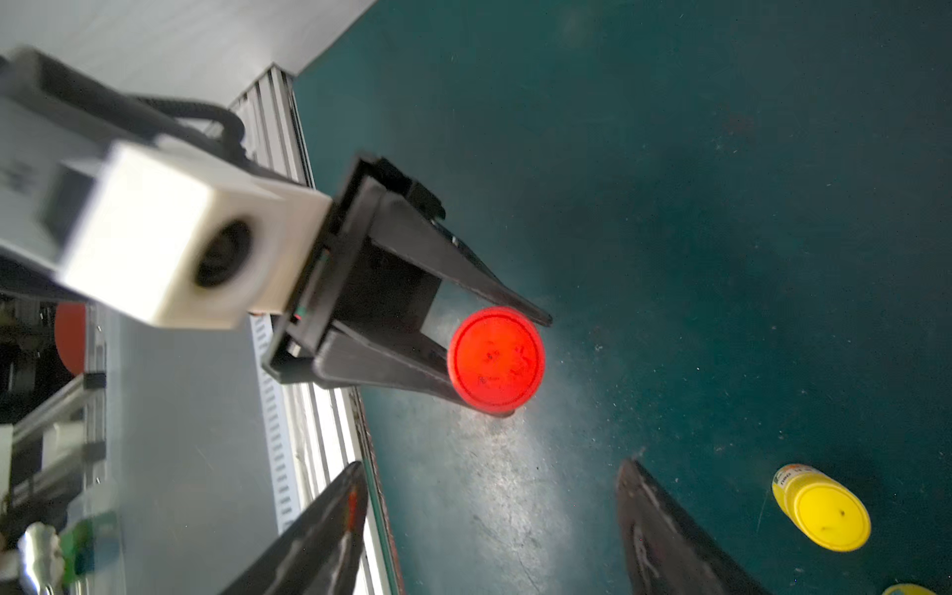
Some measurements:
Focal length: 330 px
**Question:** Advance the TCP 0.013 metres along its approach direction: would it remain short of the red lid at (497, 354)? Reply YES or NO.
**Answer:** YES

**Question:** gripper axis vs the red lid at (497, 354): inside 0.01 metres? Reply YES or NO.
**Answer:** NO

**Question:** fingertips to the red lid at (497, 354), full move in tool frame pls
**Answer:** right: 0.004 metres / up: 0.020 metres / forward: 0.029 metres

